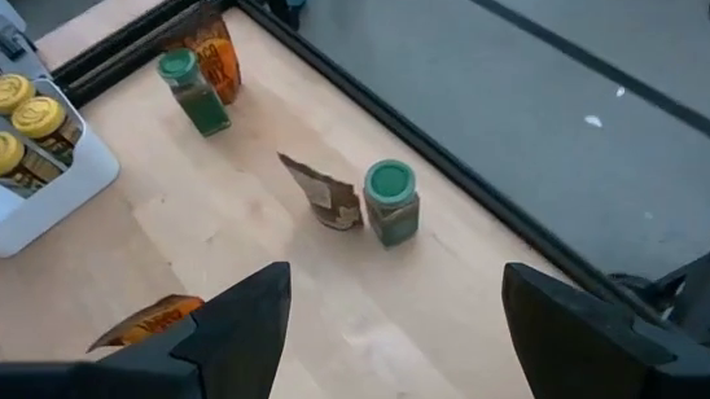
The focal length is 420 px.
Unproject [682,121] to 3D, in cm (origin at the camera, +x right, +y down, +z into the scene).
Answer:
(112.7, -27.0, 143.1)

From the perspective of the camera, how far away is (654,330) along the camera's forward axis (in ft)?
0.226

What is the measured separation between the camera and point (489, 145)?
1.476 metres

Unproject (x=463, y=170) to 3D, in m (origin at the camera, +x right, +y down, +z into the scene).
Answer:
(0.122, -0.033, 0.472)

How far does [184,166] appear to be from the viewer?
1.754 feet

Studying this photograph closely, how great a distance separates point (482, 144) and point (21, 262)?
1328mm

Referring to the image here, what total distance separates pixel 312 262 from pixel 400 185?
14.7 centimetres

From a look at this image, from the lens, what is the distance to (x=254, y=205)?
0.498 m

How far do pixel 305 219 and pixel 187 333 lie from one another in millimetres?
417

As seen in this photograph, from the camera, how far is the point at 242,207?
498 millimetres

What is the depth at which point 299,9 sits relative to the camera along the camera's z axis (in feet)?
6.275

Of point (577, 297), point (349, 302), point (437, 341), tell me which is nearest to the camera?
point (577, 297)

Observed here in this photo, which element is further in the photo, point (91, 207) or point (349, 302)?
point (91, 207)

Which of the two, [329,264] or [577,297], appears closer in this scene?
[577,297]

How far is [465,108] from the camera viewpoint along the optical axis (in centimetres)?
155.9

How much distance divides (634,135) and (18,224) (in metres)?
1.661

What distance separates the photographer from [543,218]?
1330 mm

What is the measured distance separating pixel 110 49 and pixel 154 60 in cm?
6.7

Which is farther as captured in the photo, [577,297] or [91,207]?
[91,207]

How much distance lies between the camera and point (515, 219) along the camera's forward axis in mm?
440

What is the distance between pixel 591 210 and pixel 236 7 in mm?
1194

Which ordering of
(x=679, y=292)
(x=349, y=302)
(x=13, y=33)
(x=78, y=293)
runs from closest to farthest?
(x=349, y=302)
(x=78, y=293)
(x=13, y=33)
(x=679, y=292)

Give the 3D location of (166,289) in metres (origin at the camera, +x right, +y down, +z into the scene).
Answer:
(-0.208, 0.099, 0.461)
